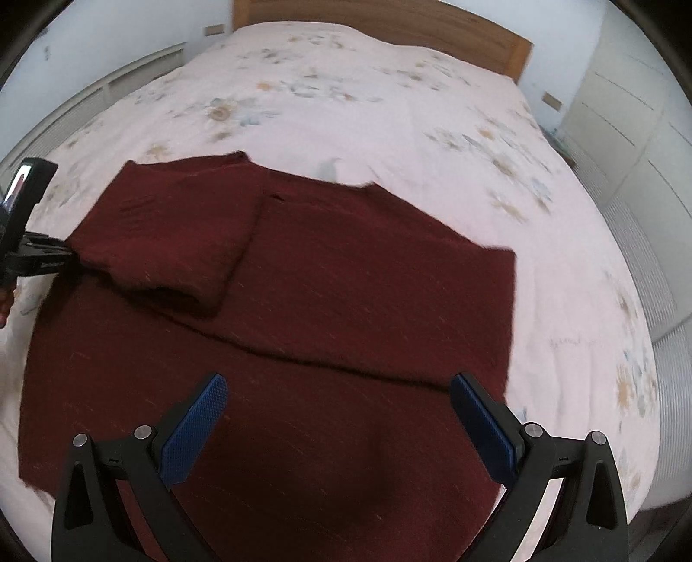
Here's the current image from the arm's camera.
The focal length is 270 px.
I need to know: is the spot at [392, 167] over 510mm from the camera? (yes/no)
no
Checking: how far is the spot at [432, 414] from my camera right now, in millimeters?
Estimated at 178mm.
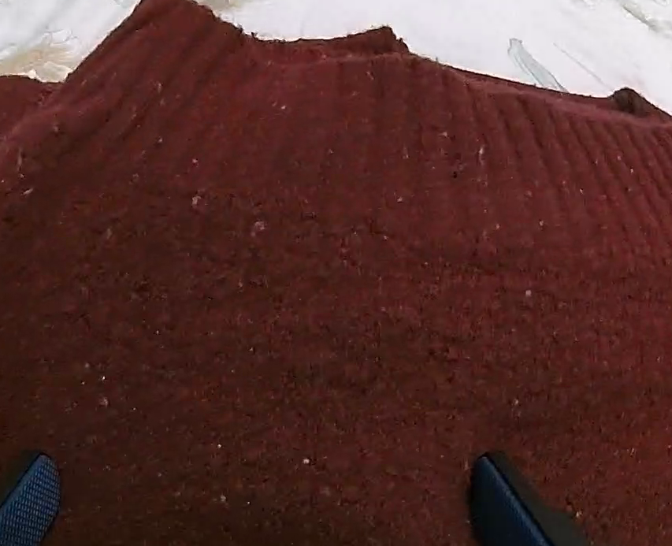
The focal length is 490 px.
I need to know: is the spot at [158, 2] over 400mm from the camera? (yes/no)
no
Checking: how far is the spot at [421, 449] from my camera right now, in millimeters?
Estimated at 99mm.
